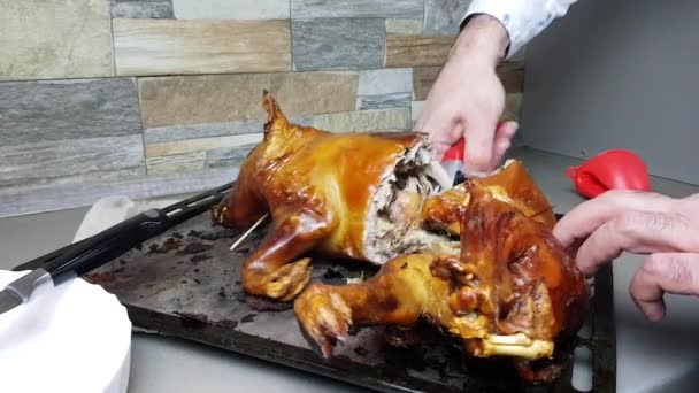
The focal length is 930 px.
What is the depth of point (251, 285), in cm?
102.8
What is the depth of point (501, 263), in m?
0.856
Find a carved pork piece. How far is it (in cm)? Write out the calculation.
Pixel: (471, 282)
Opposite edges: (297, 316), (570, 259)
Size in the image = sqrt((570 - 297)**2 + (316 - 259)**2) = 279 px
True size ~ 26.0 cm
Distance from the camera = focal length * true size / size in the image = 930 * 26.0 / 279 = 86.7 cm
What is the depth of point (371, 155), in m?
1.076
